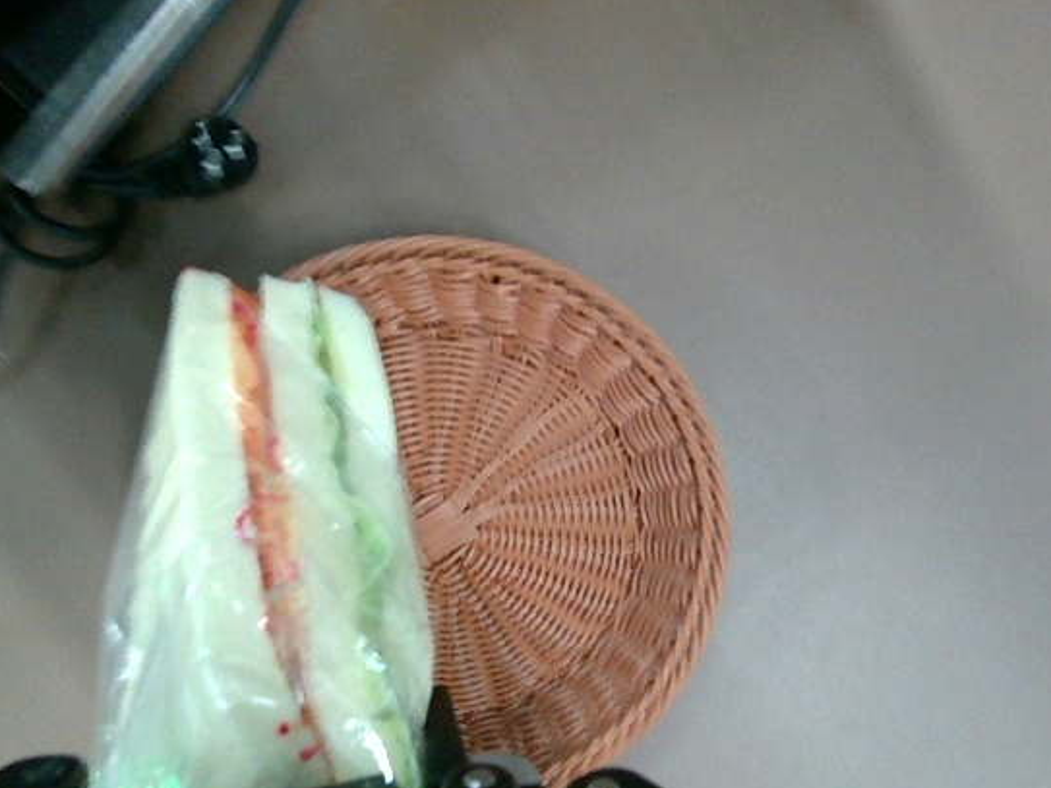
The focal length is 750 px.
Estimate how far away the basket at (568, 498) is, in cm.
37.9
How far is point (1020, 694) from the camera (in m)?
0.438
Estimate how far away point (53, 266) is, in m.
0.401
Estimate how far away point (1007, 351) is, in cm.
41.9
